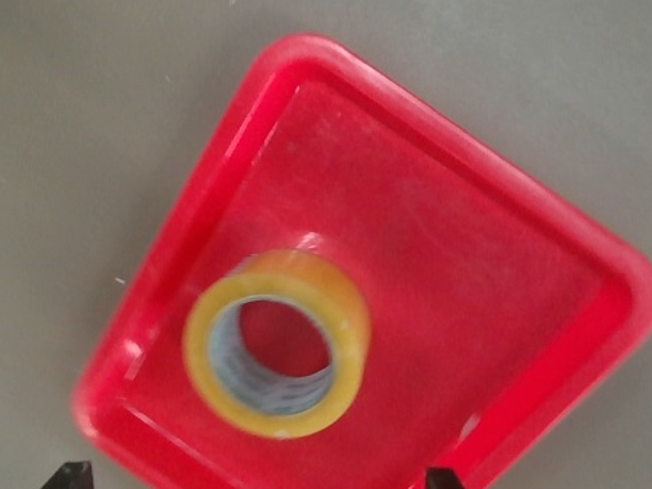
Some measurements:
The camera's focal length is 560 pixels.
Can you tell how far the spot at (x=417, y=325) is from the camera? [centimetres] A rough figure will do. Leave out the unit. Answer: 36
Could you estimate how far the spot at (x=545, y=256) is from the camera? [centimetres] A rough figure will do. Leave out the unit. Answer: 33
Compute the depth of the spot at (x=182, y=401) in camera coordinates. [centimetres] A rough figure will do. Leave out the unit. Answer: 42
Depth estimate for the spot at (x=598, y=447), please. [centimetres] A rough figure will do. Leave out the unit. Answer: 36
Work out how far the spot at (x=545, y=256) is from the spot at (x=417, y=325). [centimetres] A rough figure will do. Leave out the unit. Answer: 9
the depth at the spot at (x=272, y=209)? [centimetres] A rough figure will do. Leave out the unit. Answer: 36
